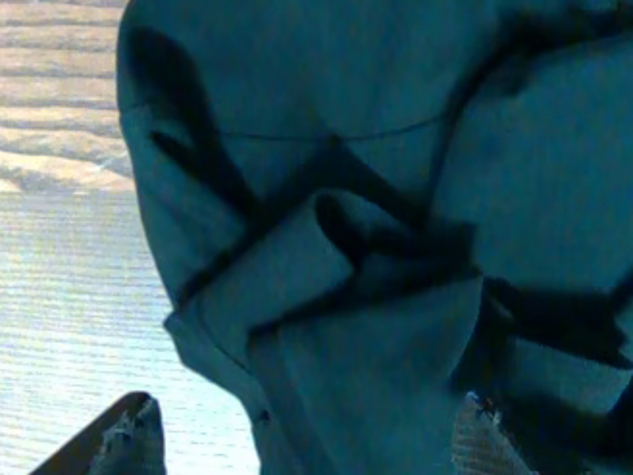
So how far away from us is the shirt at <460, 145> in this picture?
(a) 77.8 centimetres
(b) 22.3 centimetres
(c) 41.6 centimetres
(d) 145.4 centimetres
(b)
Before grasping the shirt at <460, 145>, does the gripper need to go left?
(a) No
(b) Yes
(a)
